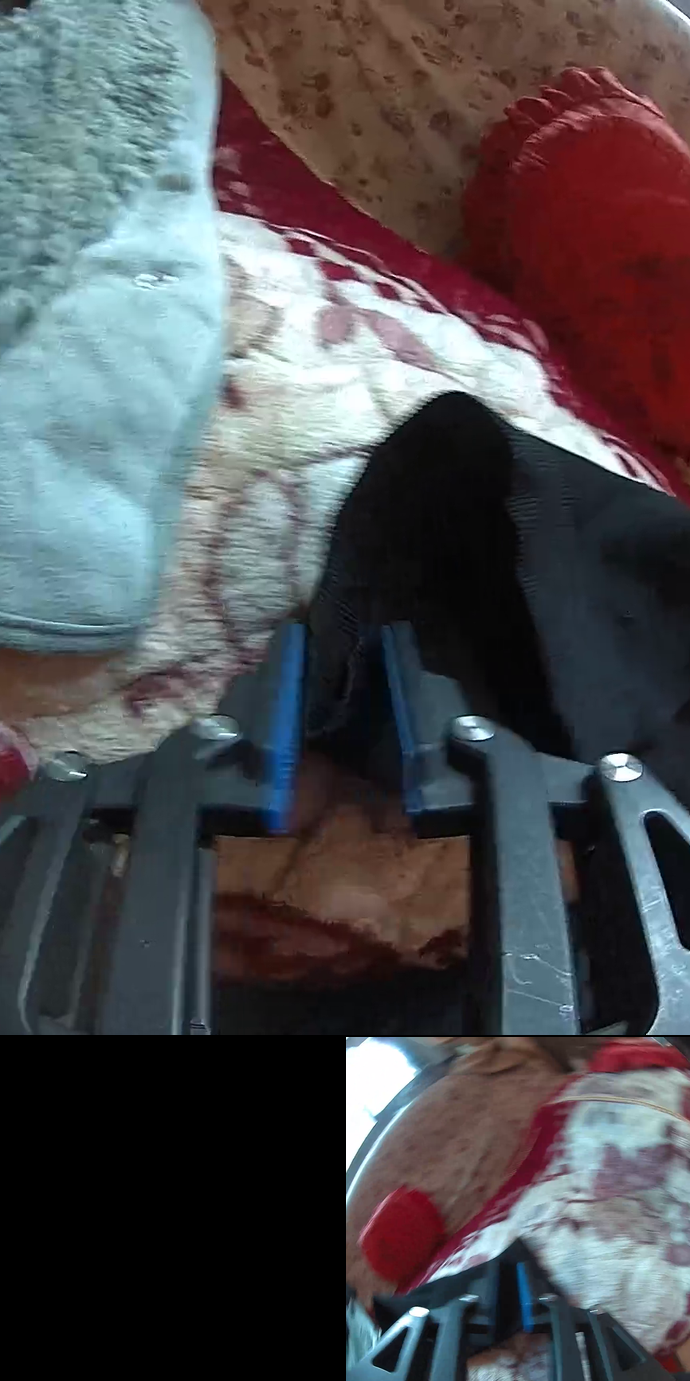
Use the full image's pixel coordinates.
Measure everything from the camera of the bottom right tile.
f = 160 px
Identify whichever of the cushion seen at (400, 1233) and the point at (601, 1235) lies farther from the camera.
The cushion seen at (400, 1233)
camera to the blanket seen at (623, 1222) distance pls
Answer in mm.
142mm
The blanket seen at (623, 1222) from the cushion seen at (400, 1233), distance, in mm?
559mm
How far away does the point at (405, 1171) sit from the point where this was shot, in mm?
513mm
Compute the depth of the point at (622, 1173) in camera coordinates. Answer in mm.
161mm
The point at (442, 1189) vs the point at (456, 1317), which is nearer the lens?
The point at (456, 1317)
